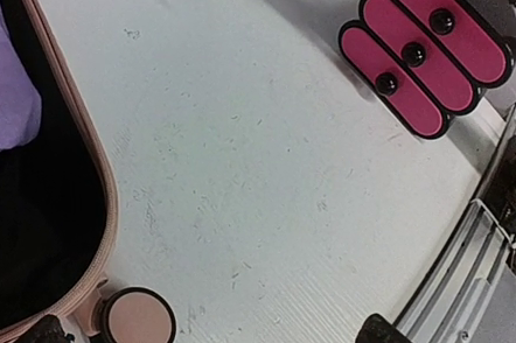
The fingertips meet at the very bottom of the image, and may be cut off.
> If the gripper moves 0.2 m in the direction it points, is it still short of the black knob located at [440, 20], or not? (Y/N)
Y
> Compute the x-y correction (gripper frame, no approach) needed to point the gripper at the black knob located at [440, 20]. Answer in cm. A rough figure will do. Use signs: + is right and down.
[+25, -4]
